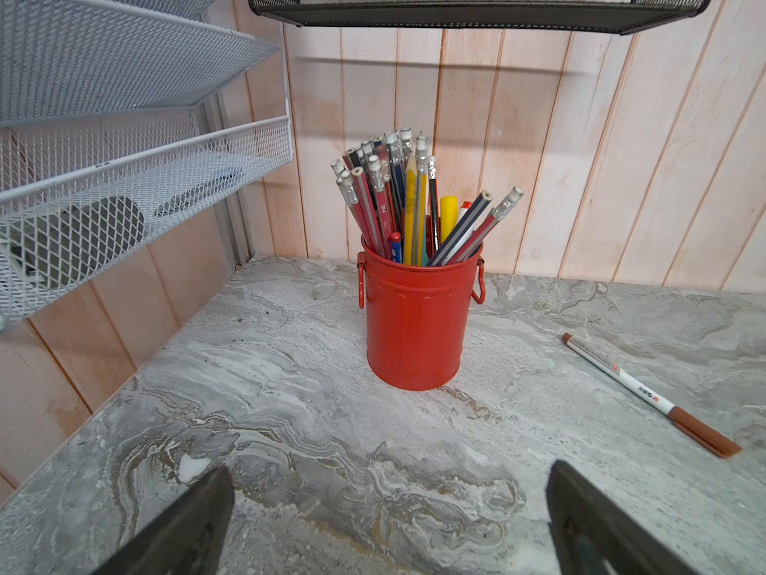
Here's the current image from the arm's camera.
Projected onto the approach axis, the distance from the fingertips to the loose pen at (652,398) comes to 0.139 meters.
Laterally, the loose pen at (652,398) lies away from the gripper tips by 0.219 meters right.
